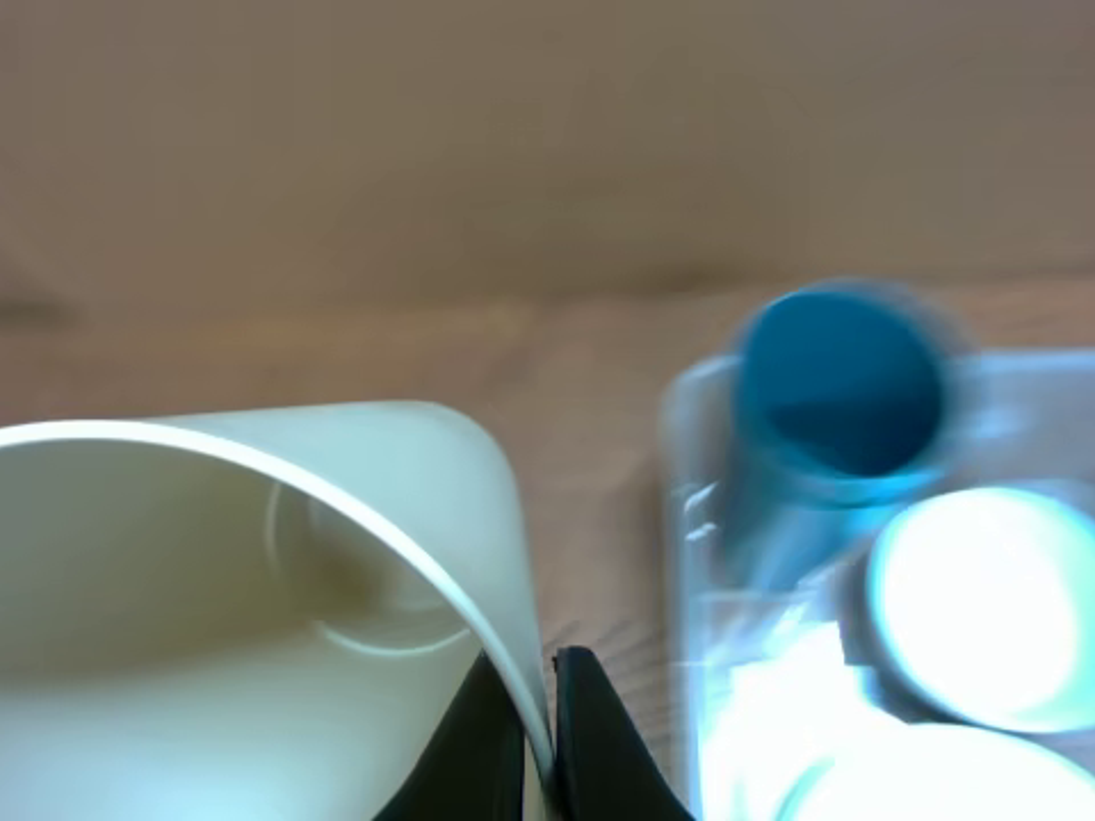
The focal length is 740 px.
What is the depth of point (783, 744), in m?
0.420
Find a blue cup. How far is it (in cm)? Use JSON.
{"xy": [845, 400], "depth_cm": 34.5}
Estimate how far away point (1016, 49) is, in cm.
39.4
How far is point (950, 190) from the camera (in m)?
0.484
